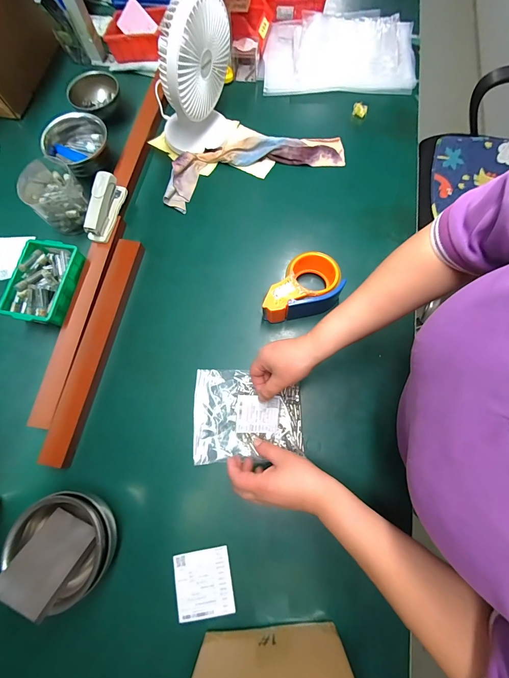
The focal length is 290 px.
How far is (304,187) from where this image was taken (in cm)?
60.0

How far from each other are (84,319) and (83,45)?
691mm

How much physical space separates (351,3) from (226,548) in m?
1.264

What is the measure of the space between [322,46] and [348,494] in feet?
2.905

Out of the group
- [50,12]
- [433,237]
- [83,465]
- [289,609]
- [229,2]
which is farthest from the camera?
[50,12]

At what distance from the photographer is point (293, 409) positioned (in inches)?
18.08

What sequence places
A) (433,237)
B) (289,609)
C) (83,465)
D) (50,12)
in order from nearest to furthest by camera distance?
(433,237) < (289,609) < (83,465) < (50,12)

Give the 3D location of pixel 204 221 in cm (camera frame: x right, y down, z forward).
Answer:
(-10.1, -23.6, 58.9)

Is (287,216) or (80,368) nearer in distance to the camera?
(80,368)

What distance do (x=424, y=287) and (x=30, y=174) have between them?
2.212 ft

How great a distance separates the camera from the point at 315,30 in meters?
0.657

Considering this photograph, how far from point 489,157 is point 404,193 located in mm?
662

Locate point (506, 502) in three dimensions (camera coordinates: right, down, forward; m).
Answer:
(0.148, 0.096, 0.172)

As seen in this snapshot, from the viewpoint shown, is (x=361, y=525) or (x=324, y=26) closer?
(x=361, y=525)

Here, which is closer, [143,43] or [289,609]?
[289,609]

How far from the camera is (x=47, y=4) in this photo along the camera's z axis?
62.4 cm

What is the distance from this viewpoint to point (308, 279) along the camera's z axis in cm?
54.2

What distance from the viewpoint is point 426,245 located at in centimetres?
30.1

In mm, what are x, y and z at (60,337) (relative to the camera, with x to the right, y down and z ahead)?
(-347, -3, 524)

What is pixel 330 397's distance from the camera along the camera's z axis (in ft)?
1.563

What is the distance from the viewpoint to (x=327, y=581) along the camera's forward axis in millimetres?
427

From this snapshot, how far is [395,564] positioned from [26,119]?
107.3 centimetres

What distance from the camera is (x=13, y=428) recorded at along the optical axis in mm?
488
